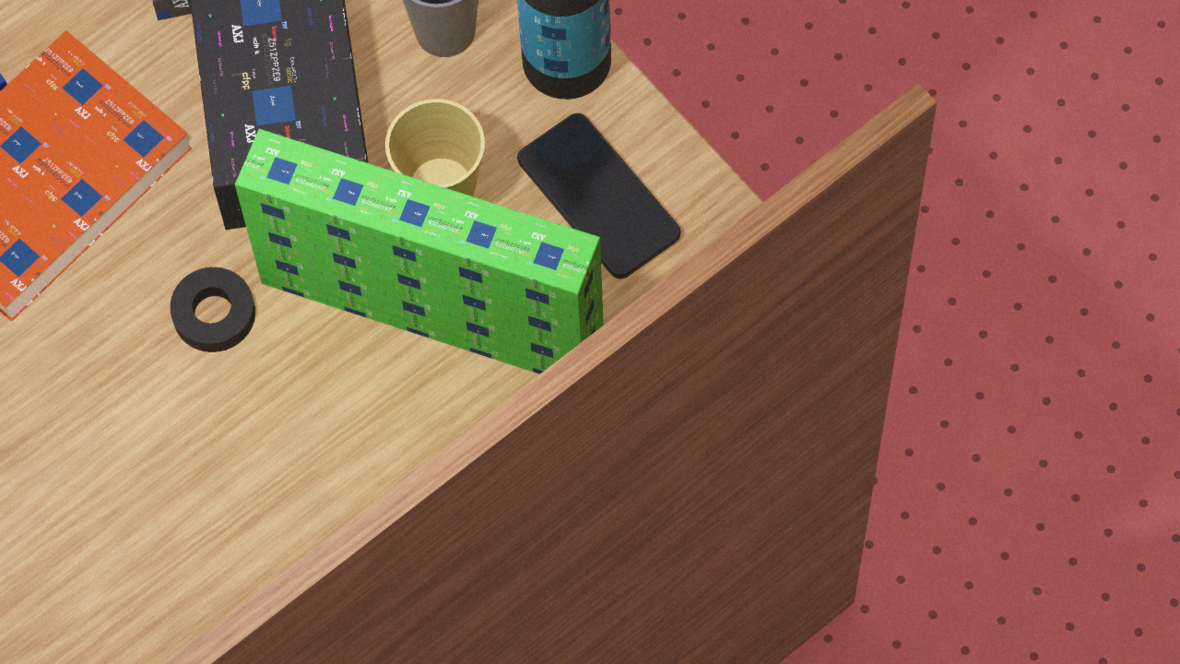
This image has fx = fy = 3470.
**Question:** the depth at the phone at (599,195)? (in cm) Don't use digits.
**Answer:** two hundred eighty-nine centimetres

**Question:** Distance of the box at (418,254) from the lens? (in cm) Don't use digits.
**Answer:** two hundred sixty-nine centimetres

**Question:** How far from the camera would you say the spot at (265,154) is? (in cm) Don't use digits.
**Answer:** two hundred seventy centimetres

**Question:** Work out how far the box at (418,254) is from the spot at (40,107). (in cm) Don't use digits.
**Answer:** forty-one centimetres

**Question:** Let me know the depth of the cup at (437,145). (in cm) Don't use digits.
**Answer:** two hundred eighty-nine centimetres

